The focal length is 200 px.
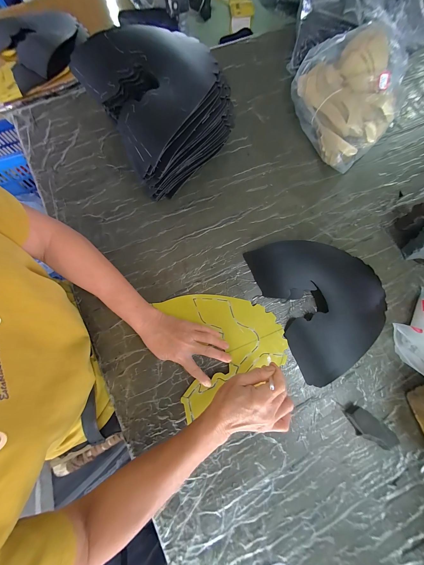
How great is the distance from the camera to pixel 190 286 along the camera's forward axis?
398 mm

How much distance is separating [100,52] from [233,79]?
315 mm

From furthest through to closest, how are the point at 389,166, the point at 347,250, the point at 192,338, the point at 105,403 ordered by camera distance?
the point at 389,166, the point at 347,250, the point at 105,403, the point at 192,338

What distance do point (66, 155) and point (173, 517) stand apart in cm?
70.9

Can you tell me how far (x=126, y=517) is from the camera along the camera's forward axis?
9.03 inches

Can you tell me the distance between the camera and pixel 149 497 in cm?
24.2

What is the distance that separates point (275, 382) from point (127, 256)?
13.67 inches

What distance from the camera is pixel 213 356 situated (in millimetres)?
341

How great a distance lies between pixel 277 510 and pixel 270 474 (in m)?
0.05

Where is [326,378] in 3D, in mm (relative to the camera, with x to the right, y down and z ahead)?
(204, 172, 353)

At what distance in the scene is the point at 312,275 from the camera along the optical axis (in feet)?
1.27

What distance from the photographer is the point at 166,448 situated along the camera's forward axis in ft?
0.89

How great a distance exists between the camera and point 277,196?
1.459ft

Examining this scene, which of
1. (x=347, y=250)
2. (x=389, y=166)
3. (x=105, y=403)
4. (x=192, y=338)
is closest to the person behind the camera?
(x=192, y=338)

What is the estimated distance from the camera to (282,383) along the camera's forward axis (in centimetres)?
27.7

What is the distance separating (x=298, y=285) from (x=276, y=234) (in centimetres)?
12.0

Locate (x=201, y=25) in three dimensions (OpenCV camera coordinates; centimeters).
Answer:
(-3.4, -79.8, 62.1)

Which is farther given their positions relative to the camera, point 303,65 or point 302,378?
point 303,65

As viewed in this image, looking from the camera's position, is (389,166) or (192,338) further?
(389,166)

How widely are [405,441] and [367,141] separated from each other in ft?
1.87

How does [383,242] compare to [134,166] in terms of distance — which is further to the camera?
[383,242]

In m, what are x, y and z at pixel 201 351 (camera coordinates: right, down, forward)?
(-0.018, 0.116, 0.334)

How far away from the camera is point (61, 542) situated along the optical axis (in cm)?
19.4
